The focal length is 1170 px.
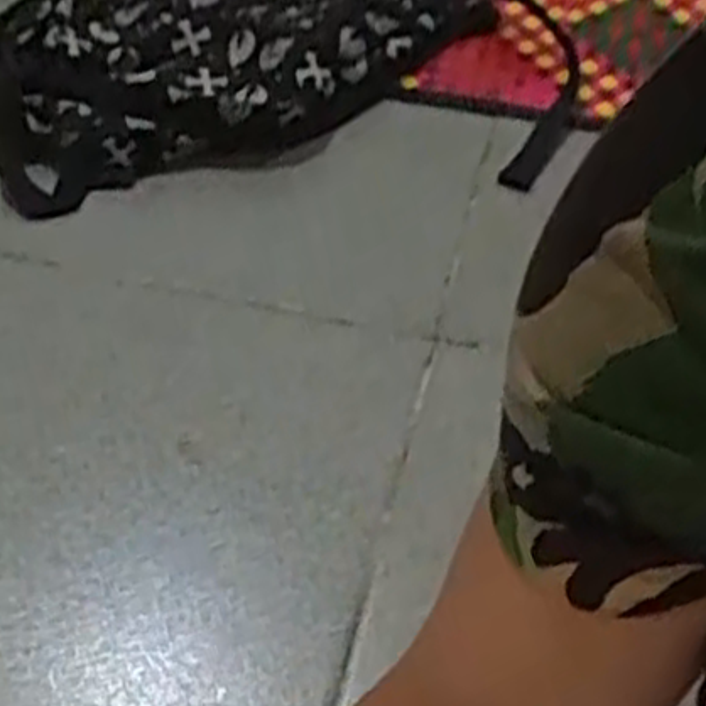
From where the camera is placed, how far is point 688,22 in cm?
103.8

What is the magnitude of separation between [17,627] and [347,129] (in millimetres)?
463

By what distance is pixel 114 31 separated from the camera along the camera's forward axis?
955 millimetres

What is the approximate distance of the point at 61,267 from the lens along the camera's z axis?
0.806m

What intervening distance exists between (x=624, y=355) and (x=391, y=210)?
61.4 cm

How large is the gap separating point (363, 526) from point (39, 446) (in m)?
0.209

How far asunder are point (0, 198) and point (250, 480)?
0.301m

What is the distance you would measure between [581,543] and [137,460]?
0.455 m

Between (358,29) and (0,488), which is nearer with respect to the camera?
(0,488)

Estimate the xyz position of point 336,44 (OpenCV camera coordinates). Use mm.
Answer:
(-14, -234, 923)

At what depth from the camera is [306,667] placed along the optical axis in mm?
639

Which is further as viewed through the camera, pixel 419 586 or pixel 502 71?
pixel 502 71

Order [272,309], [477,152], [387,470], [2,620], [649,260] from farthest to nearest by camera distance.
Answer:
[477,152], [272,309], [387,470], [2,620], [649,260]

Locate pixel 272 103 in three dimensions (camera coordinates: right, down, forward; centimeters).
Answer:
(-6.1, -18.6, 89.7)

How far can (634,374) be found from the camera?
0.861 feet

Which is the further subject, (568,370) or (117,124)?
(117,124)

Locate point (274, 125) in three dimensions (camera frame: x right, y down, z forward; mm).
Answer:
(-59, -169, 892)

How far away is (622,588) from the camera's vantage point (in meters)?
0.301

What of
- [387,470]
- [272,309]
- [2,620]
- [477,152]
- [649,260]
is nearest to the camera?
[649,260]

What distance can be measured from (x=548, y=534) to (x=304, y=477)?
413 mm

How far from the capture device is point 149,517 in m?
0.690

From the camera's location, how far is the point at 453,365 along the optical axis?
0.779 m

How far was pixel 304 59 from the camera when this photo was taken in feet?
2.939
